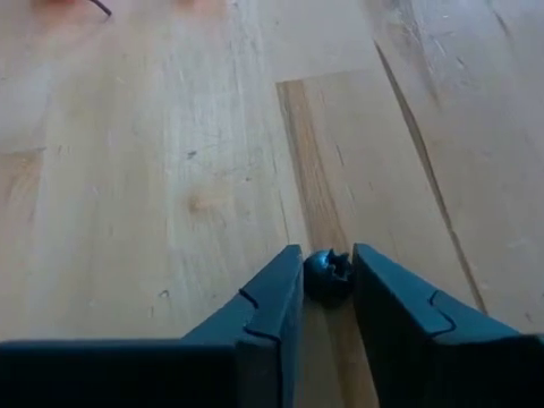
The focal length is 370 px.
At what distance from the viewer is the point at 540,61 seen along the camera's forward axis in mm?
137

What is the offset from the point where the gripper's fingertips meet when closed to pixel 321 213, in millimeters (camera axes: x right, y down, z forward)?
(-2, -15, 10)

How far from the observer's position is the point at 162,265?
11.5cm

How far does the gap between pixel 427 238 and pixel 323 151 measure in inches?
1.77

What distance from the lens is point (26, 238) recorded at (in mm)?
123

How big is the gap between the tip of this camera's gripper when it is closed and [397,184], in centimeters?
3.6

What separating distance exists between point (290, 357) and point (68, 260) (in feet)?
0.269

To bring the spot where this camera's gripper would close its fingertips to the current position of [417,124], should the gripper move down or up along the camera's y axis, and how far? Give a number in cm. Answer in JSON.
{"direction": "up", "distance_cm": 4.7}

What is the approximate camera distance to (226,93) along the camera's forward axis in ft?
0.467

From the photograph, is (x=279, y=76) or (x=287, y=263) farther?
(x=279, y=76)

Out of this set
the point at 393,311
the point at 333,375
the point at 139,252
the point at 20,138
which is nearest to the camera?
the point at 393,311

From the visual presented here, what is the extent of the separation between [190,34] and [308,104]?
0.062 metres

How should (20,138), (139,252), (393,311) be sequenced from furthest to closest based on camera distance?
(20,138) > (139,252) > (393,311)

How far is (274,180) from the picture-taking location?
0.124 metres

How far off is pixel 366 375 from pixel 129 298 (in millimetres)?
71

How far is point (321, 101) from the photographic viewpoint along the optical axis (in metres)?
0.137

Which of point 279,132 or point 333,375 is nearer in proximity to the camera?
point 333,375

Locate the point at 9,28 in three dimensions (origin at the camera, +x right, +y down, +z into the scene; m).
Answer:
(-0.114, -0.076, 0.167)

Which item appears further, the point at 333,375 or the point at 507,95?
the point at 507,95

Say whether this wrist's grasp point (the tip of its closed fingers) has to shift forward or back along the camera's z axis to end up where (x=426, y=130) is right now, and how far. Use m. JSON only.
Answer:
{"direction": "forward", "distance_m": 0.020}

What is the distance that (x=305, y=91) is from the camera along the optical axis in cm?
14.0

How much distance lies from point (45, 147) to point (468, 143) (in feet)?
0.495

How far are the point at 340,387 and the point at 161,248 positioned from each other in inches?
2.61

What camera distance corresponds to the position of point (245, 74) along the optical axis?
0.478 feet

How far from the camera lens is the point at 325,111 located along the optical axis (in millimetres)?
135

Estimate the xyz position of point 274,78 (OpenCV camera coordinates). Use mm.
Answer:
(1, -49, 144)

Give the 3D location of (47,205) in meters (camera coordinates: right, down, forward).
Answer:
(-0.075, 0.001, 0.128)
